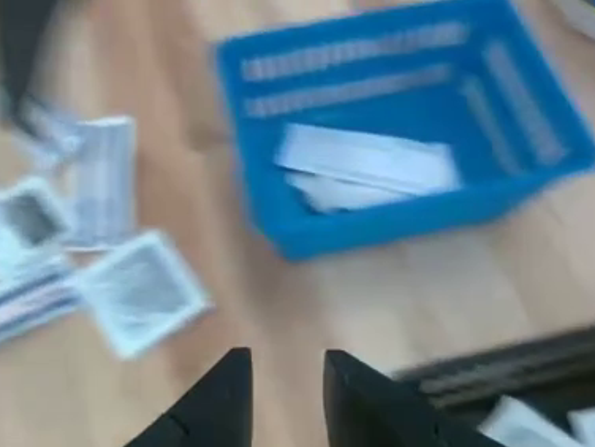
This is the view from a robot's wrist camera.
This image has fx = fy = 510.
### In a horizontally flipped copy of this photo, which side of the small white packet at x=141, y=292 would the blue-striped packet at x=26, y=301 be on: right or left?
Right.

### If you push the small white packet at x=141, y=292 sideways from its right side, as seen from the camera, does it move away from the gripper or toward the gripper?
Away from the gripper.

